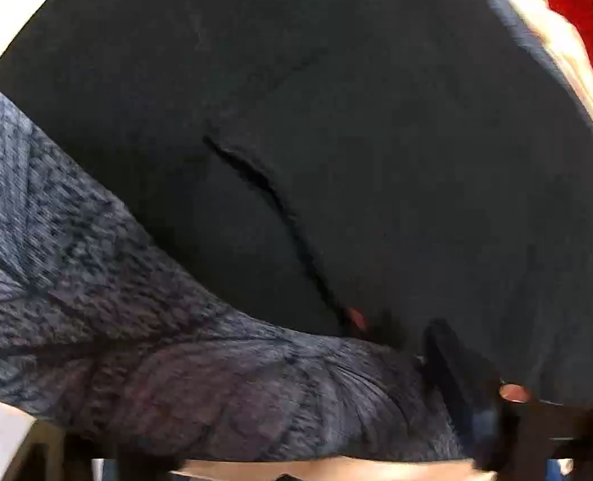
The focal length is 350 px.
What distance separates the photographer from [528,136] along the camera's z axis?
19.3cm

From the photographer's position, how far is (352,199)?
12.3cm

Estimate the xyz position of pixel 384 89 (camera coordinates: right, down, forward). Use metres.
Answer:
(0.035, -0.061, 0.129)

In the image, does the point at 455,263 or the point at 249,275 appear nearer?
the point at 249,275

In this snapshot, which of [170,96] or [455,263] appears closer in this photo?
[170,96]

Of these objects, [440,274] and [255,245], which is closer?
[255,245]

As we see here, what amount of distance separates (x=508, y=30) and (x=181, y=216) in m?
0.289

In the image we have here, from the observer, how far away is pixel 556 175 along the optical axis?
205 millimetres

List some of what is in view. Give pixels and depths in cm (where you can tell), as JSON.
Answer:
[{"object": "dark pants", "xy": [300, 74], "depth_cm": 10.7}, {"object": "grey patterned cloth", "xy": [46, 271]}]

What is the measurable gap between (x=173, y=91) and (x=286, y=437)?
0.093 metres

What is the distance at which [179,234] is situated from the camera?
0.301 ft

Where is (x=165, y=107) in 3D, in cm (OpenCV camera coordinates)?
(-3.6, -3.5, 8.5)

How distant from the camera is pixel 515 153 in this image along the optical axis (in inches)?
7.17

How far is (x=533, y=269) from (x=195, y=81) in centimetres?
20.8

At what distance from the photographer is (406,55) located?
137 mm

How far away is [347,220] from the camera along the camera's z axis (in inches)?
4.80

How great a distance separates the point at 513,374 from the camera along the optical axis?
173 millimetres
